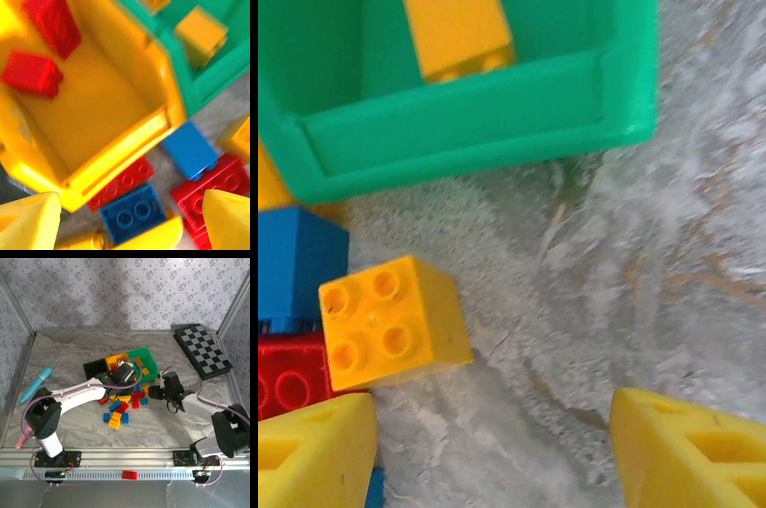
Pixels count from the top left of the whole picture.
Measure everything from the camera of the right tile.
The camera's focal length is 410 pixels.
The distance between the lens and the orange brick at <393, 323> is eleven centimetres.
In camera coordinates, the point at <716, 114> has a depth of fifteen centimetres.
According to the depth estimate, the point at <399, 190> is seventeen centimetres from the camera.
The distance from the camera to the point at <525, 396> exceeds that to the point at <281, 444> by seven centimetres.
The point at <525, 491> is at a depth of thirteen centimetres.
